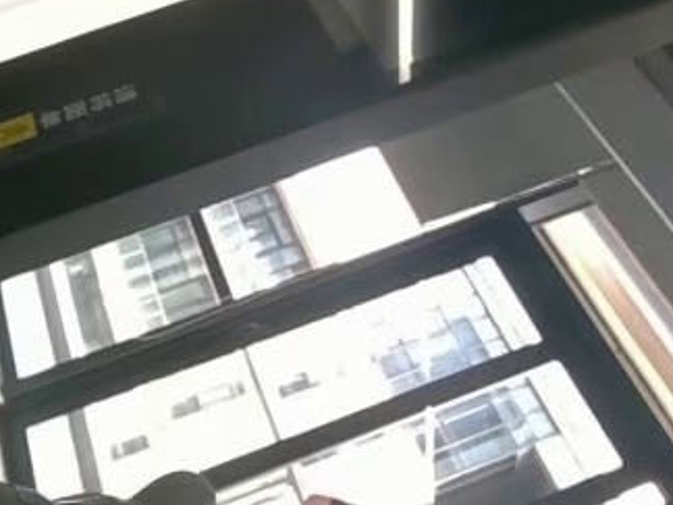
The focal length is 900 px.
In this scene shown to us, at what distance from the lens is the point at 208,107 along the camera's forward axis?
0.523 metres

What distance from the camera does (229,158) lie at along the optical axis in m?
0.503

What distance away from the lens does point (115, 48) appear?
55.8 centimetres

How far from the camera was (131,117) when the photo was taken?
52.3 cm

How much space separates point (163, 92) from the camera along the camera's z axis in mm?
532
